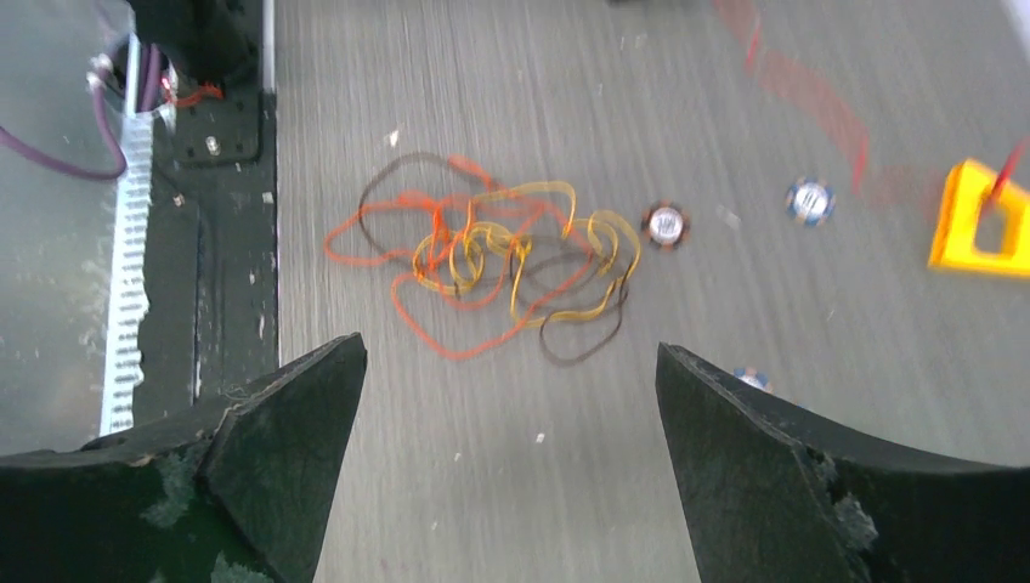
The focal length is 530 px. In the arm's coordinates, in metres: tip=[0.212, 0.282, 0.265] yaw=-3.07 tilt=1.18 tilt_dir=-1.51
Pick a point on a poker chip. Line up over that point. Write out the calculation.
Poker chip: at (809, 194)
Going straight down, the gripper lands at: (498, 416)
Offset right in the image: about 0.263 m
Offset up in the image: about 0.187 m
Image right, in the arm's axes = (cos(yaw), sin(yaw)) = (cos(-3.07), sin(-3.07)) = (-0.997, -0.072)
Image up, in the arm's axes = (-sin(yaw), cos(yaw)) = (0.072, -0.997)
Move = offset right * image right + offset up * image up = 0.263 * (-0.997, -0.072) + 0.187 * (0.072, -0.997) = (-0.249, -0.205) m
Target = tip + move = (0.212, 0.282) + (-0.249, -0.205) = (-0.037, 0.077) m
Distance to move = sqrt((-0.249)^2 + (-0.205)^2) = 0.323 m
Lined up already (within 0.02 m)? 0.323 >= 0.02, so no
